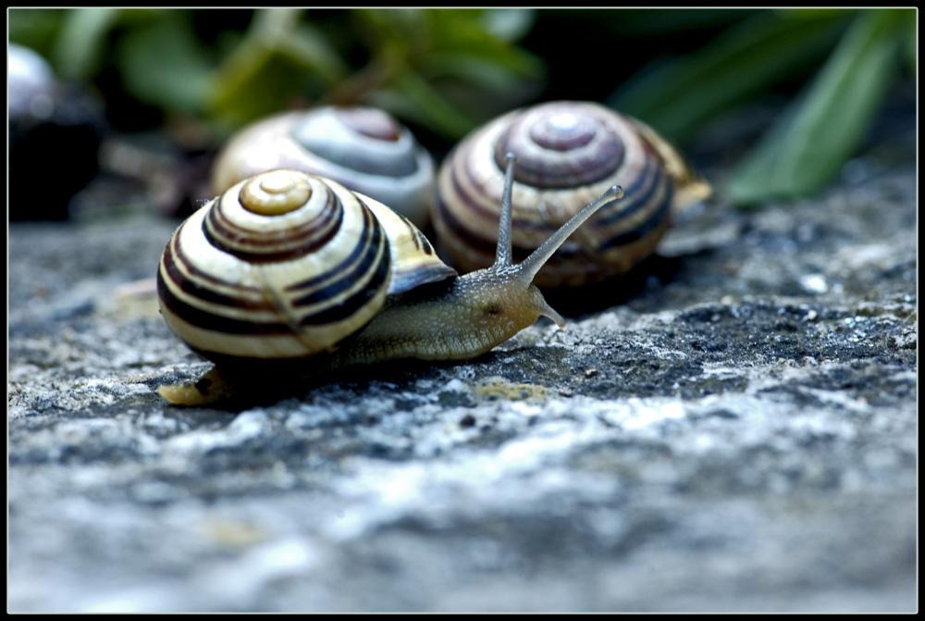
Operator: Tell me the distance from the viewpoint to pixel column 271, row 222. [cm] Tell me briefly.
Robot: 9.9 cm from the camera.
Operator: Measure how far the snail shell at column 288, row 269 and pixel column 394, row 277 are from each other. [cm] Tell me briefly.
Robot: 0.9 cm or so.
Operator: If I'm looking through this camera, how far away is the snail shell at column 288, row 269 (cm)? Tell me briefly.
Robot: 9.8 cm, roughly.
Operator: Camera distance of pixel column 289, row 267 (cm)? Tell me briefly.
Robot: 9.8 cm from the camera.
